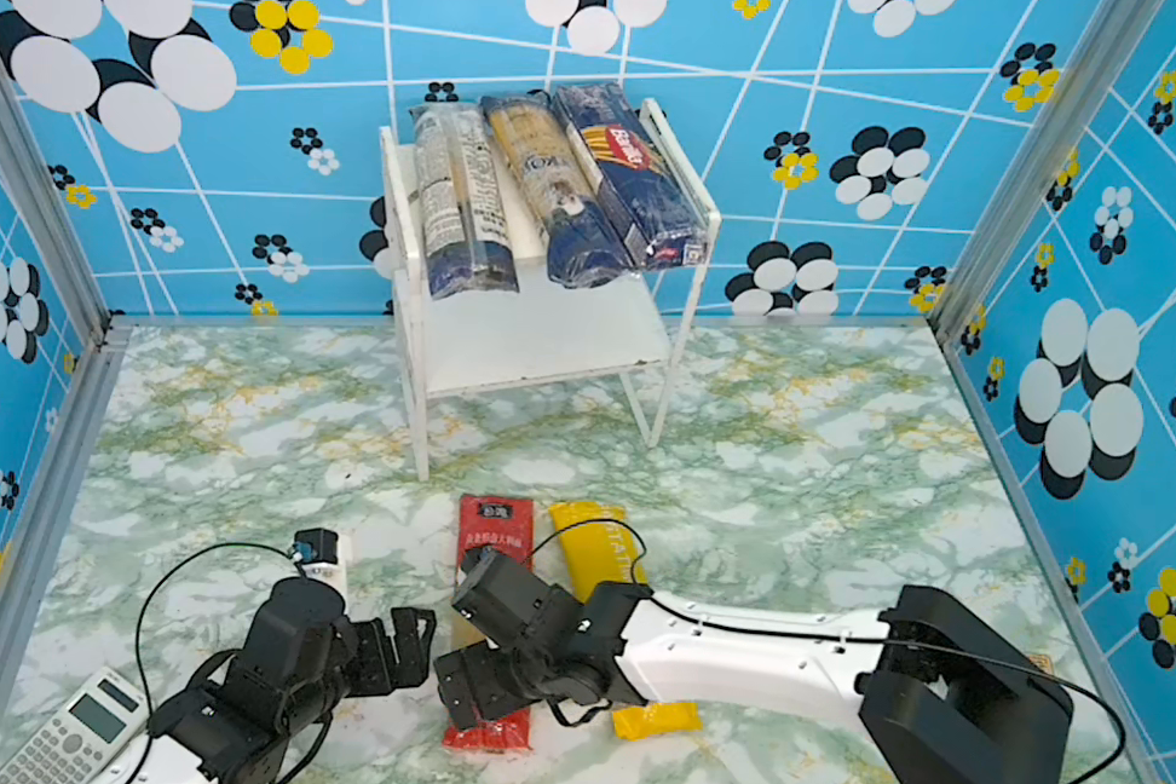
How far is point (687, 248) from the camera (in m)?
0.790
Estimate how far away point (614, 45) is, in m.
0.974
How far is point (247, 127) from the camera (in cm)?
105.2
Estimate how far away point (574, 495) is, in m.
1.053
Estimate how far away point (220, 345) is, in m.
1.201
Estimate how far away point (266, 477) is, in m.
1.069
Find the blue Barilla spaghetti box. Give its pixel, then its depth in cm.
(630, 165), 83.1 cm
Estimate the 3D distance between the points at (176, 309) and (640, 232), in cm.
73.5
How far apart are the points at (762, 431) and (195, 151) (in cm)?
77.3
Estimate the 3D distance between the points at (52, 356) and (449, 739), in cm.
72.9
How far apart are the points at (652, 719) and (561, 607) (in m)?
0.237
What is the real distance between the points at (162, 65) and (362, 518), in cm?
55.0
